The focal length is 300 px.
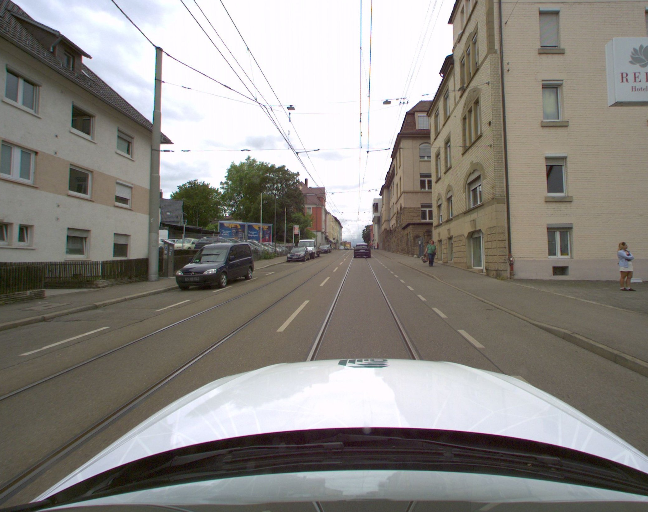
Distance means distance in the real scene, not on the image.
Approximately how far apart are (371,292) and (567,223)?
9201mm

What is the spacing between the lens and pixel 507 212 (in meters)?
11.8

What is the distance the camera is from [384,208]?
65868 mm

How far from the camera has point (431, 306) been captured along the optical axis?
7.34m

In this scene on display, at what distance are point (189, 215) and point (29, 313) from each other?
217ft

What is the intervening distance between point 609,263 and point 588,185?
334 cm

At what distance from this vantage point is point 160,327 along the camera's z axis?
6337mm

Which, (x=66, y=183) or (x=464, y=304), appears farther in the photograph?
(x=66, y=183)

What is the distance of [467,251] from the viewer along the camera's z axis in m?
15.4

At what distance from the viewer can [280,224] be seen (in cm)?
4926

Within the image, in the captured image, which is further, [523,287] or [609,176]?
[609,176]

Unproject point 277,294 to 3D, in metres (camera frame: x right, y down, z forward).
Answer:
(-1.43, 1.21, 9.92)

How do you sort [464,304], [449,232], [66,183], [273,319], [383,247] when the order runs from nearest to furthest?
[273,319], [464,304], [66,183], [449,232], [383,247]

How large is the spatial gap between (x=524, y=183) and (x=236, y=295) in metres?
12.1

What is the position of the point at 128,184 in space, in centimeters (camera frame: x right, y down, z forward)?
(-1099, -405, 1852)

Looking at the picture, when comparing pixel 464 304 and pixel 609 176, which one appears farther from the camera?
pixel 609 176

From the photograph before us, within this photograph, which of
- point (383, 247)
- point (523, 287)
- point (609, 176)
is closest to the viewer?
point (523, 287)

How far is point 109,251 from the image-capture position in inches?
679

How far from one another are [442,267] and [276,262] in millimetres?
15247

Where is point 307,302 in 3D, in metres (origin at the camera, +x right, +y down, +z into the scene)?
(-0.41, 1.24, 8.38)

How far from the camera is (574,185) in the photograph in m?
11.5

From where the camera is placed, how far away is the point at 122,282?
41.7 feet

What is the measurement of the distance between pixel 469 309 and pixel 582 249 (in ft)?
28.9
